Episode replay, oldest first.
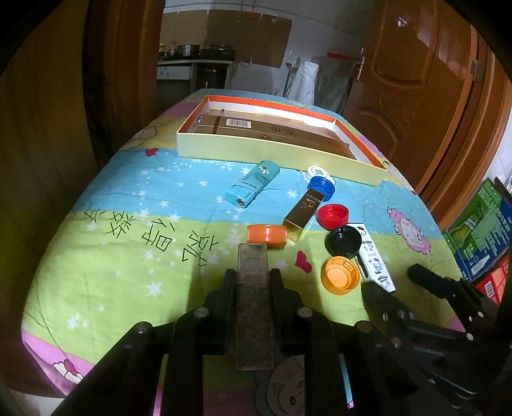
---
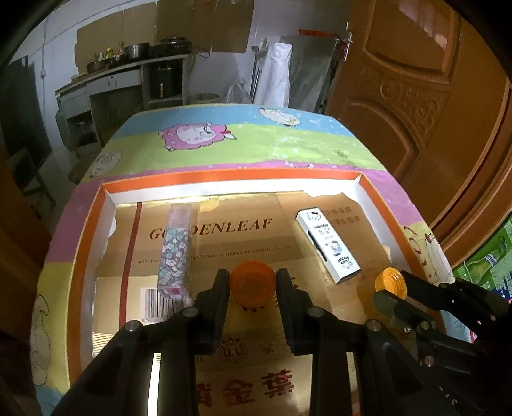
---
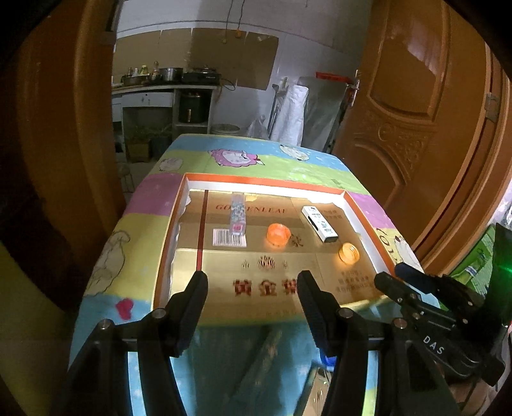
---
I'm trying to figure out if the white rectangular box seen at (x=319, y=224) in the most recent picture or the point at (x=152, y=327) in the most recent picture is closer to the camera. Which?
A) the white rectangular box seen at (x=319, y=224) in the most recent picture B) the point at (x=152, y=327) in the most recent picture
B)
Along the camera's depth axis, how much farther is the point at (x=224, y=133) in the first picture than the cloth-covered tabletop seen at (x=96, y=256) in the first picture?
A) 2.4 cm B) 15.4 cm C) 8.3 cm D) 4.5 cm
B)
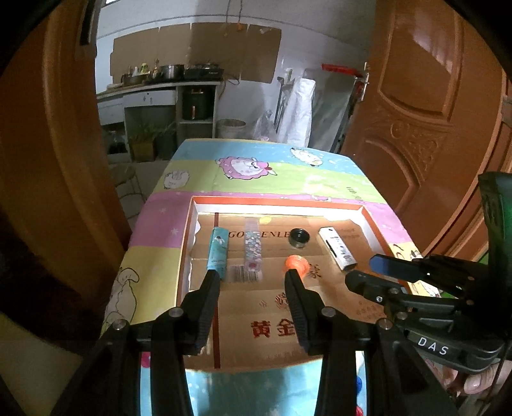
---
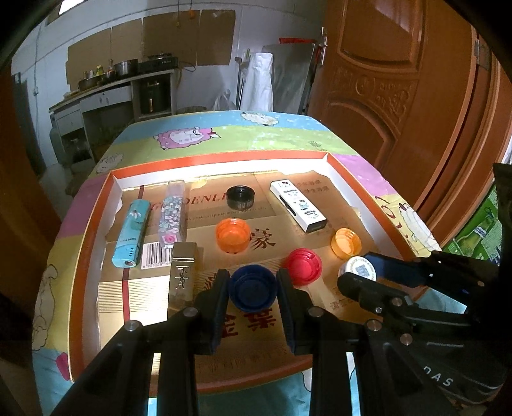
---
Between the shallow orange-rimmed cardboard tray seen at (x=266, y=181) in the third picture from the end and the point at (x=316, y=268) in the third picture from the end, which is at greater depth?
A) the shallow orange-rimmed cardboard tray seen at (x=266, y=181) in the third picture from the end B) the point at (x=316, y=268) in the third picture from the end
A)
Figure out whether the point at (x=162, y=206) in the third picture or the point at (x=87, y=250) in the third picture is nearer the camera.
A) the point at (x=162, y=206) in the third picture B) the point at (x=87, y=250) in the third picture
B)
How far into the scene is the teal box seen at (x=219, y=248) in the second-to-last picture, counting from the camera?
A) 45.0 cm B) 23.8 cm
B)
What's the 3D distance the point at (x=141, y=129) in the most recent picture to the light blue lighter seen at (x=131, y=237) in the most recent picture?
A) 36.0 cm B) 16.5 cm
A)
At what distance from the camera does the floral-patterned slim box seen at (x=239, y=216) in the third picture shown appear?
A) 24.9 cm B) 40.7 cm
A)
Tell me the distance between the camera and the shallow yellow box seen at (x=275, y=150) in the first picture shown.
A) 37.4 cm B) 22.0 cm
B)
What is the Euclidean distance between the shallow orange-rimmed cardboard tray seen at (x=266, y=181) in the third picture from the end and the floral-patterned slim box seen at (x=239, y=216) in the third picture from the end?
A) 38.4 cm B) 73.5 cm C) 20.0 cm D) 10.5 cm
D)
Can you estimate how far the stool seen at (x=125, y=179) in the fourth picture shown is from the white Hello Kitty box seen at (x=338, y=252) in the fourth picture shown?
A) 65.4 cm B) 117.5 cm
B)
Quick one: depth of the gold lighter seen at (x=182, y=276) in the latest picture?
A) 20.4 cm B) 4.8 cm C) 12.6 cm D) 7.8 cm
C)
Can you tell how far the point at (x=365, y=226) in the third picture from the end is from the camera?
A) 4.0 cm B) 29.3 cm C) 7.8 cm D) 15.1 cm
B)
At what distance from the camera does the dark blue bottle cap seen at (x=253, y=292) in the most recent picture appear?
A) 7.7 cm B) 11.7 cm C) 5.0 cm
B)
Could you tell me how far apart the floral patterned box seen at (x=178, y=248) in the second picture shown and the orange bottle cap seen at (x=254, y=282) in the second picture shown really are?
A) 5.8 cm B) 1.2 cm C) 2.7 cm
A)
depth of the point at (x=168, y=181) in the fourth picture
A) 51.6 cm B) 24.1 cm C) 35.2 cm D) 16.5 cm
C)
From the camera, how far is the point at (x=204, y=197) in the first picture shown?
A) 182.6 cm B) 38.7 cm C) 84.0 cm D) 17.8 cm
D)
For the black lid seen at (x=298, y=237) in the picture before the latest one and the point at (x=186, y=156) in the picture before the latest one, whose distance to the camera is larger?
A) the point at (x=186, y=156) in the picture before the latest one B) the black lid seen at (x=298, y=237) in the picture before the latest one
A)
